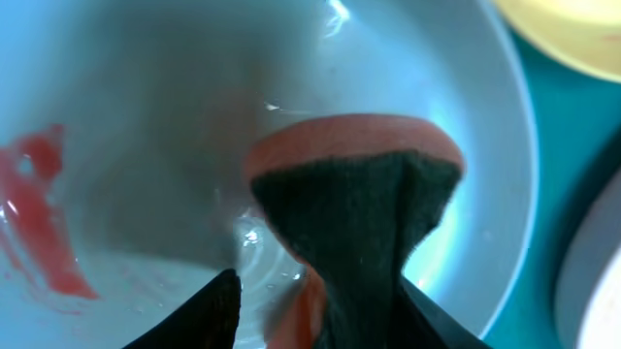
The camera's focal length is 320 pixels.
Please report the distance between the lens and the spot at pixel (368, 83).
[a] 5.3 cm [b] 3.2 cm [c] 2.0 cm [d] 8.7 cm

d

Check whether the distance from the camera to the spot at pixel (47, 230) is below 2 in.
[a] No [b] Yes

a

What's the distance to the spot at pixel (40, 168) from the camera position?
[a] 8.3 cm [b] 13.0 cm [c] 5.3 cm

a

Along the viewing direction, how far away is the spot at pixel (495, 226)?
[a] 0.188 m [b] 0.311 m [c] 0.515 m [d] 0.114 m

d

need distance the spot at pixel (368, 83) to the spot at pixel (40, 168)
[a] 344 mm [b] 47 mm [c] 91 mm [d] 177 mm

c

